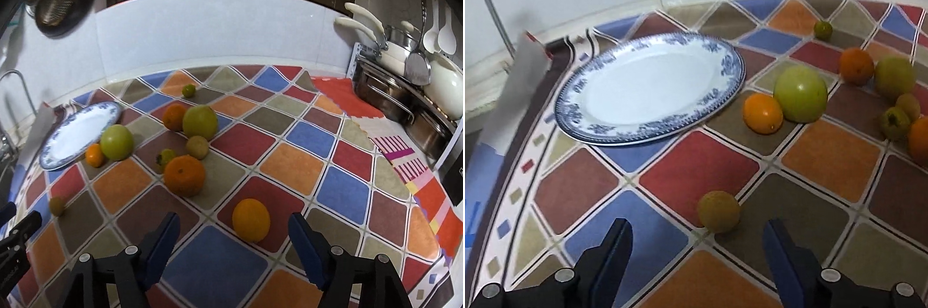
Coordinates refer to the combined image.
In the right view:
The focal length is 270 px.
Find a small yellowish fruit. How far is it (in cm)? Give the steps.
Position in the image: (718, 210)
Opposite edges: (696, 214), (740, 209)
Apparent size = sqrt((740 - 696)^2 + (214 - 209)^2) = 44 px
Actual size: about 2.6 cm
Distance from the camera = focal length * actual size / apparent size = 270 * 2.6 / 44 = 16.0 cm
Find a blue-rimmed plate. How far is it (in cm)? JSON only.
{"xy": [652, 88], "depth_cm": 28.5}
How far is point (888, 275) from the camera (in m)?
0.124
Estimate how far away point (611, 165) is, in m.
0.218
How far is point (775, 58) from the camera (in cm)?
29.9
